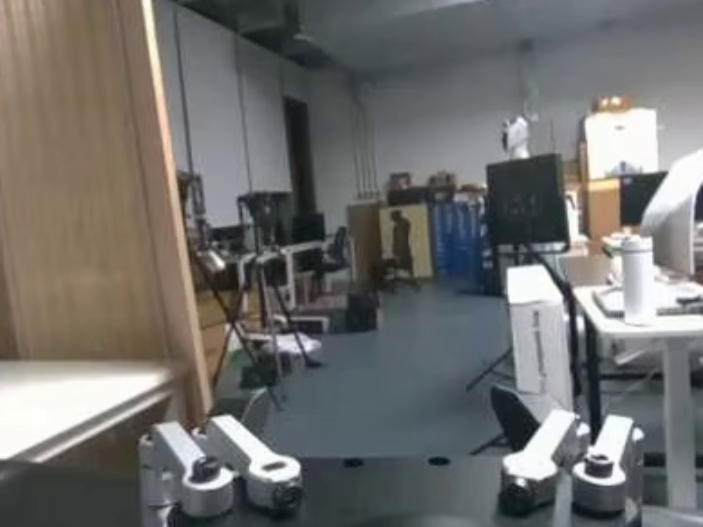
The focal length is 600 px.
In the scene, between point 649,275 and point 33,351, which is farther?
point 33,351

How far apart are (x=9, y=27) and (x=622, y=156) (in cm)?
706.2

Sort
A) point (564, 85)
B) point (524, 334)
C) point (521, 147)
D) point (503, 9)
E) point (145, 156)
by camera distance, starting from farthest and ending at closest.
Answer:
point (564, 85), point (503, 9), point (521, 147), point (145, 156), point (524, 334)

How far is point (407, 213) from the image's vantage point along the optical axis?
8652 millimetres

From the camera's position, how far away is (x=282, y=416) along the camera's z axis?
11.180ft

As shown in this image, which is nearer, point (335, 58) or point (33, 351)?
point (33, 351)

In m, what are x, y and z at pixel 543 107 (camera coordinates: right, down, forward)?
(2.743, -2.239, 8.503)

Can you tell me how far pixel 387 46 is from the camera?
8223mm

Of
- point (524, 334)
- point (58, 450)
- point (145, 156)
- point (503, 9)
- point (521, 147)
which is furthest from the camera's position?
point (503, 9)

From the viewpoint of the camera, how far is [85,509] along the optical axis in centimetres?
71.9

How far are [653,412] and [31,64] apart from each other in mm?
3019

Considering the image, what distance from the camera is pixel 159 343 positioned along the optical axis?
1790 millimetres

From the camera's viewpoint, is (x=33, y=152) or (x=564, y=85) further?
(x=564, y=85)

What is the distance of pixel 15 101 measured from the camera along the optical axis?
178.1 centimetres

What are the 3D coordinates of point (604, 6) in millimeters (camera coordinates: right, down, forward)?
(3298, -3356, 7699)

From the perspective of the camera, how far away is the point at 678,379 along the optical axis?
1395 millimetres

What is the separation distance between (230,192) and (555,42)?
5017 millimetres

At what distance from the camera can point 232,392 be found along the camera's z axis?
12.658ft

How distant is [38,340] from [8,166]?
540mm

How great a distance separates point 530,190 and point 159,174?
141.5cm

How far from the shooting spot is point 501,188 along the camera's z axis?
233.7 cm

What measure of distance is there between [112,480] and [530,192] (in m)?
1.845

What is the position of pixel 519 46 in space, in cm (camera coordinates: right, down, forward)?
(242.0, -313.7, 854.3)
